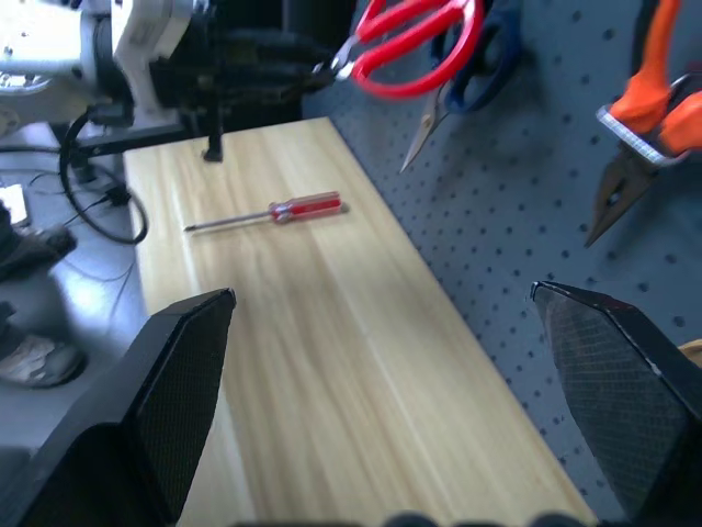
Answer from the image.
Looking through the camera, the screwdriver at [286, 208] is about 491 mm away.
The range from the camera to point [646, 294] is 243 mm.
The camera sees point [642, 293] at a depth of 244 mm.
